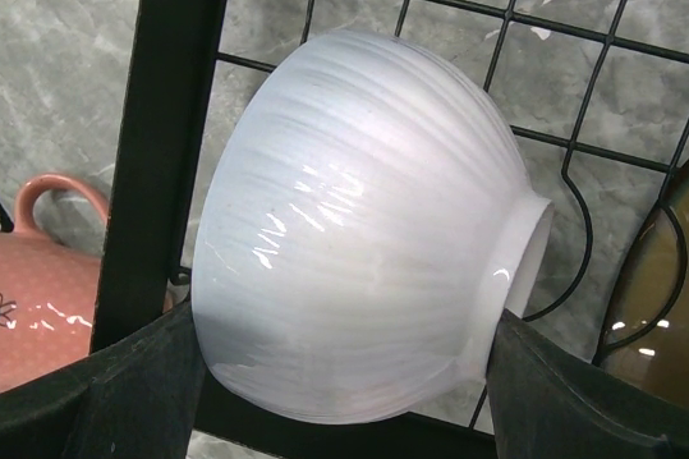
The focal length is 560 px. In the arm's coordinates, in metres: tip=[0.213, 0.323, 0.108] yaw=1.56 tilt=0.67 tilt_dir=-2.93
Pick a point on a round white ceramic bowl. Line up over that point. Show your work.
Round white ceramic bowl: pixel (370, 244)
Where the gripper would land: (345, 317)
Offset right in the picture ~ 0.011 m
Offset up in the picture ~ 0.026 m
Picture right, in the arm's axes = (cos(yaw), sin(yaw)) = (cos(1.56), sin(1.56)) = (0.011, 1.000)
Picture up, in the arm's axes = (-sin(yaw), cos(yaw)) = (-1.000, 0.011)
Move = offset right * picture right + offset up * picture up = 0.011 * (0.011, 1.000) + 0.026 * (-1.000, 0.011) = (-0.026, 0.011) m
Goal = tip + move = (0.213, 0.323) + (-0.026, 0.011) = (0.187, 0.334) m
Distance to move = sqrt((-0.026)**2 + 0.011**2) = 0.028 m
Lined up before moving (within 0.02 m)? 0.028 >= 0.02, so no
